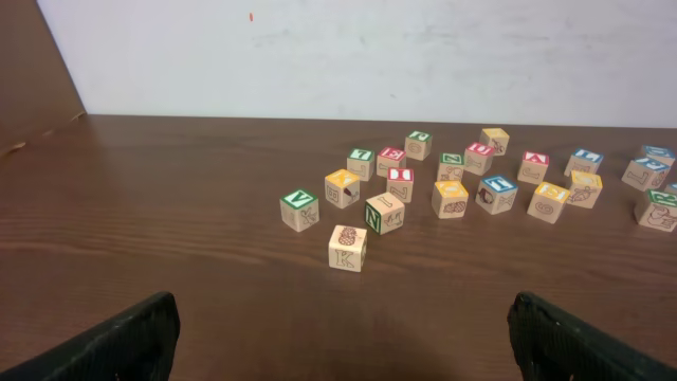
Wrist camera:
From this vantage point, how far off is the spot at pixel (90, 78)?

624 mm

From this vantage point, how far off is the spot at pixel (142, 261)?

332 mm

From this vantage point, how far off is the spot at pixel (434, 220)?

380 mm

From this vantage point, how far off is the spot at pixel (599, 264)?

324 mm

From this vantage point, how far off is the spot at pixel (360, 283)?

309 mm

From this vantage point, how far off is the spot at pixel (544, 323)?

80 mm

